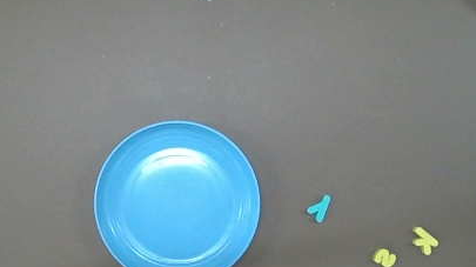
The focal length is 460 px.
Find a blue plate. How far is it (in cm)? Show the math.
Position in the image: (178, 202)
Endpoints: (94, 204), (260, 204)
Size in pixels = 260 − 94 = 166 px
Real size ≈ 19.8 cm
Distance = focal length × real size ÷ size in pixels = 460 × 19.8 ÷ 166 = 54.9 cm
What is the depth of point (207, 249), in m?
0.56
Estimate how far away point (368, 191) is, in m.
0.56
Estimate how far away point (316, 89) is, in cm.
55.3
